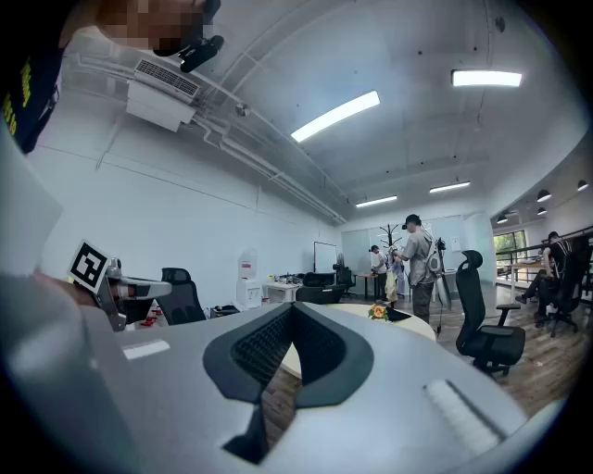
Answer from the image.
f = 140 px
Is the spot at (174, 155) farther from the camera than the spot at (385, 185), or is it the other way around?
spot at (385, 185)
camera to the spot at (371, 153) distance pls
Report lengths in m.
2.98
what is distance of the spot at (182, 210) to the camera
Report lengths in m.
1.62
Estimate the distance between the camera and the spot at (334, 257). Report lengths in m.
4.30
